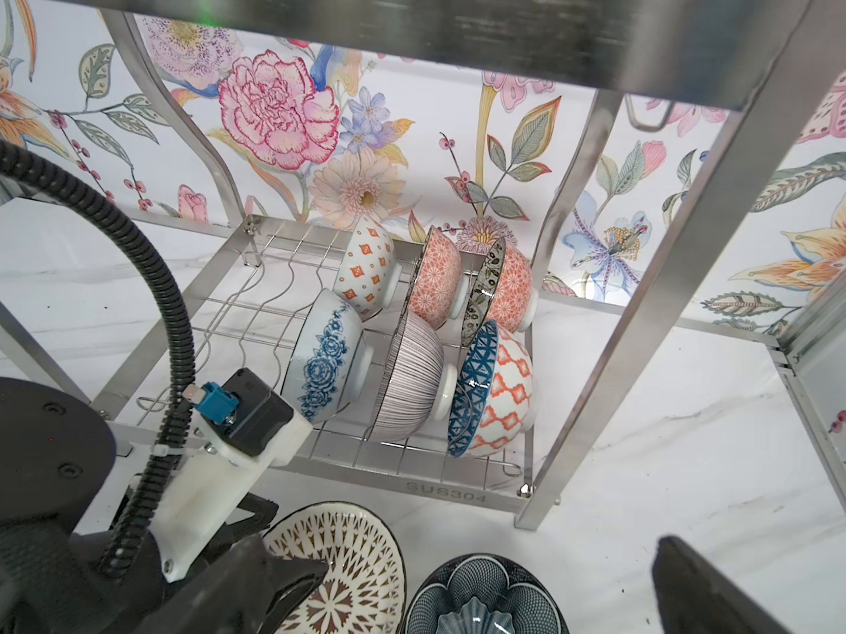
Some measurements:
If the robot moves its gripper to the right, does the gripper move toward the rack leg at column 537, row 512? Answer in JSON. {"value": true}
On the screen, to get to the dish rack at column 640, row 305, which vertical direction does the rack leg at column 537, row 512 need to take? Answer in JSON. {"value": "up"}
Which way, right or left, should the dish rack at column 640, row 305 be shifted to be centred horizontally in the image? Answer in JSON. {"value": "left"}
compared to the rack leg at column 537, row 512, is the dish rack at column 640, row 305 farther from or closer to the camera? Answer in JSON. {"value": "closer"}
